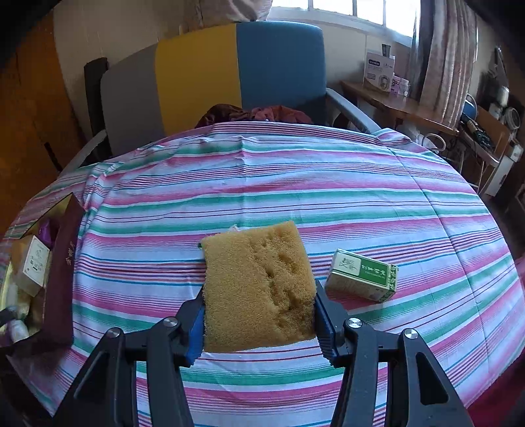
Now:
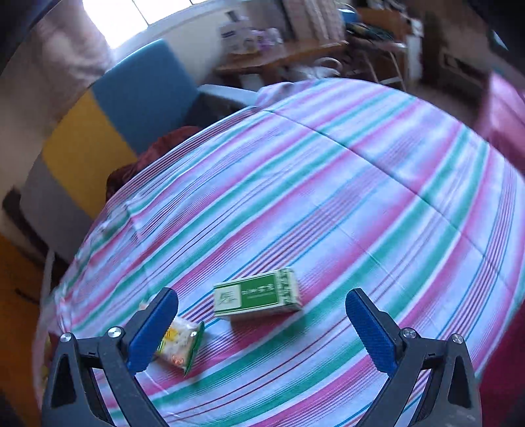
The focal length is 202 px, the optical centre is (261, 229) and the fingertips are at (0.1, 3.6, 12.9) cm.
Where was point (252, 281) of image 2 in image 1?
[371, 262]
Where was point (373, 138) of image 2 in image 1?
[454, 221]
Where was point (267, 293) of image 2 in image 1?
[379, 276]
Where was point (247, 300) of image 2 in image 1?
[364, 273]
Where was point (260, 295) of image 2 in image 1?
[375, 275]
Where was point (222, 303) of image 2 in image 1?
[343, 266]
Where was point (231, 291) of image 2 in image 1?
[352, 261]
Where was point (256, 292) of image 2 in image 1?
[372, 271]
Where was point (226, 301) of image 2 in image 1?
[347, 266]
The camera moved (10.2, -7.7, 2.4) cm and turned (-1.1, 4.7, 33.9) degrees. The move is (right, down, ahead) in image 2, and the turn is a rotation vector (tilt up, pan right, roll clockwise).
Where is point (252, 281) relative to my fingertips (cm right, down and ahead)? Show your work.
In image 1: (371, 262)
Lens distortion: too large to triangulate
Estimated depth ≈ 16.5 cm
Right of the camera = (x - centre x) · depth / focal length = (252 - 261) · 16.5 / 202 = -0.7 cm
Down from the camera = (y - centre y) · depth / focal length = (281 - 229) · 16.5 / 202 = 4.2 cm
From the fingertips = (right, down, depth) - fingertips = (-0.7, 4.2, 16.5) - (0.1, 3.6, 12.9) = (-0.8, 0.6, 3.6) cm
If I closed now, would that point be between the fingertips? no
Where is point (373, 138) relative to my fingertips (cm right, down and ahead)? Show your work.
In image 1: (454, 221)
Lens distortion: too large to triangulate
Estimated depth ≈ 24.1 cm
Right of the camera ≈ 16.4 cm
Down from the camera ≈ -13.3 cm
From the fingertips = (right, down, depth) - fingertips = (16.4, -13.3, 24.1) - (0.1, 3.6, 12.9) = (16.3, -16.9, 11.2) cm
If I closed now, would that point be between the fingertips? no
